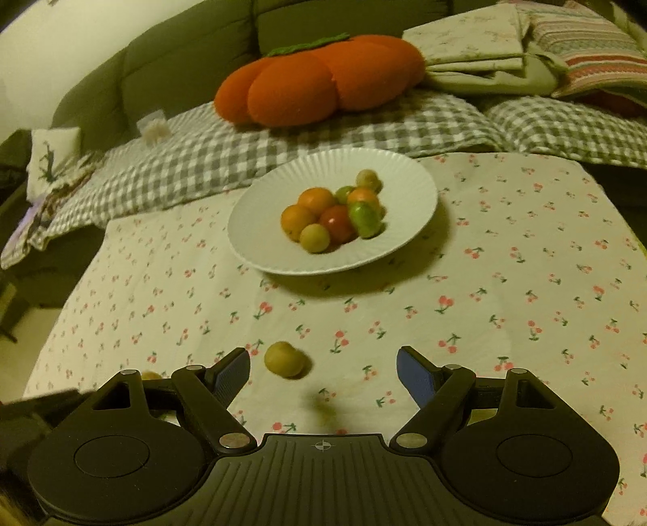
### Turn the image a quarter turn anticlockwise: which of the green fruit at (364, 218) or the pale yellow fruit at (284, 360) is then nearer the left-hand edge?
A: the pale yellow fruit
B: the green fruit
B

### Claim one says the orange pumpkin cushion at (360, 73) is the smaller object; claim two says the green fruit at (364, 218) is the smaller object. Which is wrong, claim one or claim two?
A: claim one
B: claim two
A

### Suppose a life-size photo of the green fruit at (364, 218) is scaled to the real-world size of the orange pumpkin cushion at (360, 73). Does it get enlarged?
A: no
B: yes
B

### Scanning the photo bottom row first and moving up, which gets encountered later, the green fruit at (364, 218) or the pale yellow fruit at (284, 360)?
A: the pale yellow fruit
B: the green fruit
B

